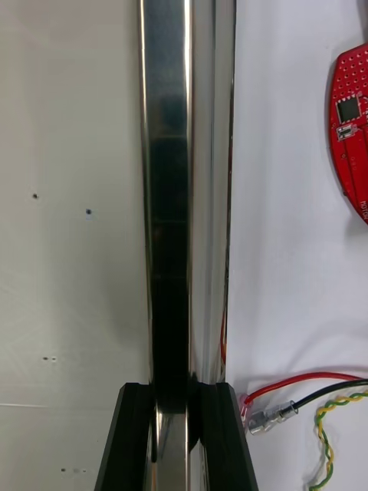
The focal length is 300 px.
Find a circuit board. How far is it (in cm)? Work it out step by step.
Pixel: (351, 130)
Edge pixels: (348, 51), (348, 199)
Size in pixels = 199 - 51 = 148 px
Real size ≈ 4.2 cm
Distance = focal length × real size / size in pixels = 300 × 4.2 / 148 = 8.5 cm
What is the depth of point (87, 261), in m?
0.11
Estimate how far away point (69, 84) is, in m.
0.09
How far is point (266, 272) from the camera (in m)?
0.10
